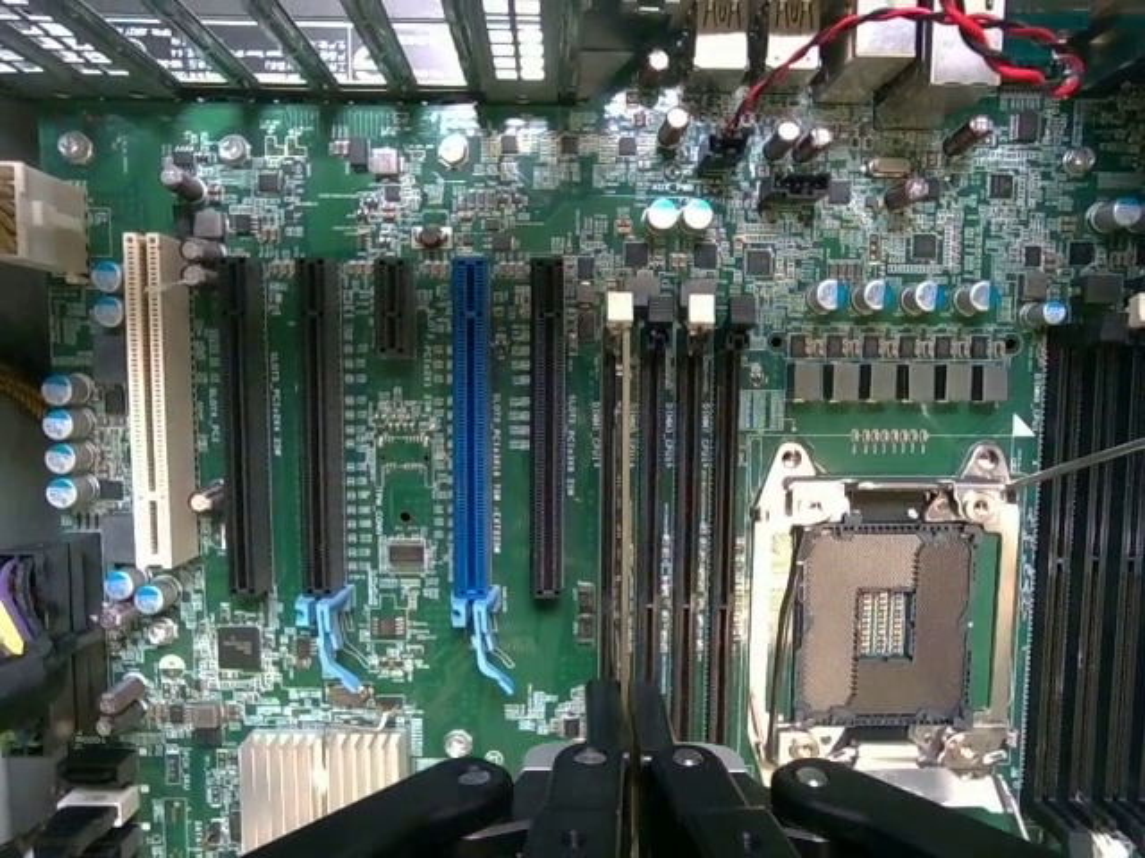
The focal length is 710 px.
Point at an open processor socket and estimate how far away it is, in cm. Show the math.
Location: (890, 626)
Edge pixels: (750, 619), (1013, 625)
Span in the image = √((1013 − 750)² + (625 − 619)²) = 263 px
True span ≈ 7.8 cm
Depth = focal length × true span ÷ span in the image = 710 × 7.8 ÷ 263 = 21.1 cm
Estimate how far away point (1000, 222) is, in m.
0.20
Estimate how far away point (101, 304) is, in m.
0.18
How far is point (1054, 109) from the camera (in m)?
0.19
